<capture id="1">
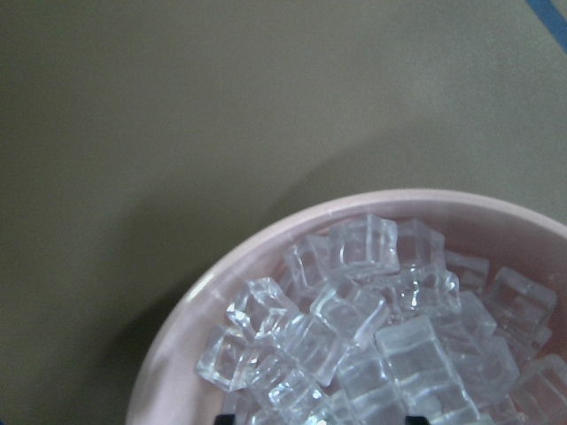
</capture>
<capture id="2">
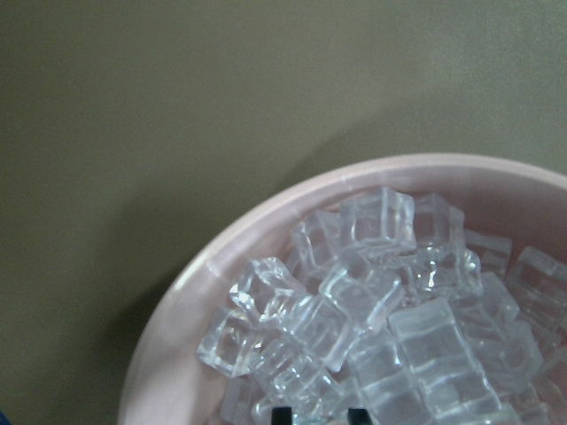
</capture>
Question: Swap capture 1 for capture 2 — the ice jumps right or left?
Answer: left

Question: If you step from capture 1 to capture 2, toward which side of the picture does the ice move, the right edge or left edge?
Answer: left edge

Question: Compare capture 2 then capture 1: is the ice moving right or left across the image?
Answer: right

